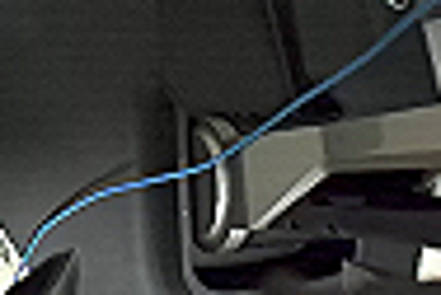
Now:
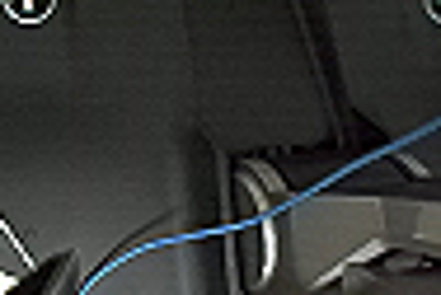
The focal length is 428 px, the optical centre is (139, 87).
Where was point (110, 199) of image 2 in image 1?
[69, 148]
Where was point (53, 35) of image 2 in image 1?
out of view
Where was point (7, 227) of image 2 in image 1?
out of view
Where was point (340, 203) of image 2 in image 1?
[288, 146]
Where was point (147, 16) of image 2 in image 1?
out of view
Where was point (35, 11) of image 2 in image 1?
out of view
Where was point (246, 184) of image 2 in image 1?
[202, 135]
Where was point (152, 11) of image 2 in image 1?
out of view
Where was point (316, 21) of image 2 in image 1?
out of view
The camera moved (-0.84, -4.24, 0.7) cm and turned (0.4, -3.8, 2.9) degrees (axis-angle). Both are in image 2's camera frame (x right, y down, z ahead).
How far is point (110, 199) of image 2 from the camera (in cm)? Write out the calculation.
Match in image 1: (69, 148)
Lens distortion: small
With the camera's turn undone = (69, 148) rotated by (-0.4, 3.8, -2.9) degrees = (101, 153)
Parallax in y = 153 - 199 = -46 px
Pixels from centre = 153 - 87 = 66 px
Depth = (focal length · move down - pixels from centre · move ahead) / parallax = (428 · (-4.24) - 66 · 0.7) / (-46) = (-1814.72 - 46.2) / (-46) = -1860.92 / (-46) = 40.5 cm
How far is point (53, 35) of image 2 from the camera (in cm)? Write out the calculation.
Match in image 1: out of view, so can't triangulate
Depth ≈ 44.5 cm
